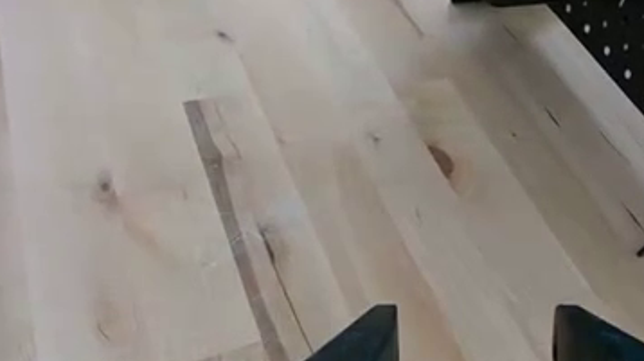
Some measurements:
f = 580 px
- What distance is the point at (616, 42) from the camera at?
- 377 millimeters.
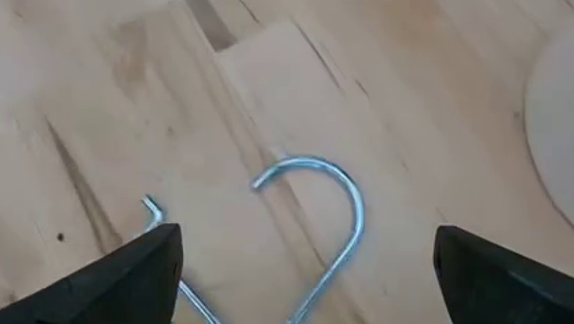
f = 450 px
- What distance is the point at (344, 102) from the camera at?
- 168 millimeters.
